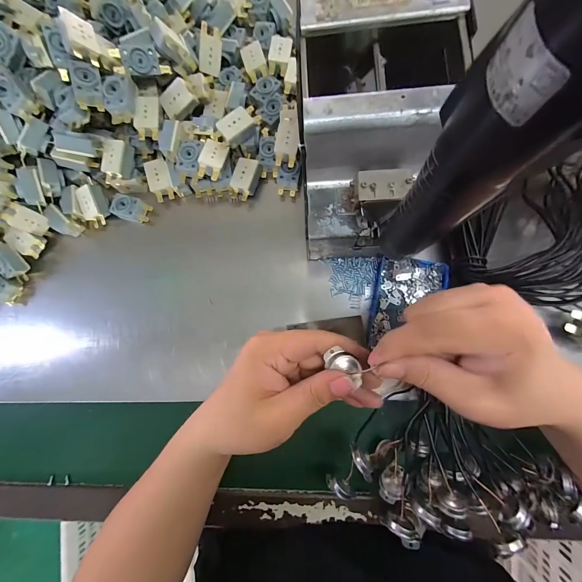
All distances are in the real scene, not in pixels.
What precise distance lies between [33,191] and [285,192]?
29.6 centimetres

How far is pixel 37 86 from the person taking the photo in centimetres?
29.5

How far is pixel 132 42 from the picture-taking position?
301 millimetres

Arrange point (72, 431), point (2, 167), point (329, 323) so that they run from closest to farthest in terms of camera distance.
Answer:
1. point (329, 323)
2. point (2, 167)
3. point (72, 431)

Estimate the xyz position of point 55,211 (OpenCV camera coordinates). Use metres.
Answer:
(-0.288, -0.097, 0.329)

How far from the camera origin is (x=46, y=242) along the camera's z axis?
34.8 centimetres

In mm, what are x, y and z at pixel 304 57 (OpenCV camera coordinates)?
(11, -177, 204)

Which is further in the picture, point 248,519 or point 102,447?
point 102,447

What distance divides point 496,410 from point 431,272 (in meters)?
0.169

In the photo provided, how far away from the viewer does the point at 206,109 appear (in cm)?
34.2

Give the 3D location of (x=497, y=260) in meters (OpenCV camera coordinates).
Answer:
(0.242, -0.035, 0.315)

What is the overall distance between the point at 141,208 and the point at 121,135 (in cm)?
8.5

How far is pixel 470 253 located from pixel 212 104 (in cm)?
34.8

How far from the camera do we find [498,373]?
0.484 ft

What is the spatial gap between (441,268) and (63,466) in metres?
0.942

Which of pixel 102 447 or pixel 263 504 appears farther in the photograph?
pixel 102 447

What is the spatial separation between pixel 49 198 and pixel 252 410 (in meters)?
0.362

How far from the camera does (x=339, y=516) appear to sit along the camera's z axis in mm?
293

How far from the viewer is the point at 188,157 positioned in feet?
1.015

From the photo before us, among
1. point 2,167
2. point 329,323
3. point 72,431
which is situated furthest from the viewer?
point 72,431

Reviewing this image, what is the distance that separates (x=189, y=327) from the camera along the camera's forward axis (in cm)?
42.9

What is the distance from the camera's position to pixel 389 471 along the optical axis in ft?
0.884
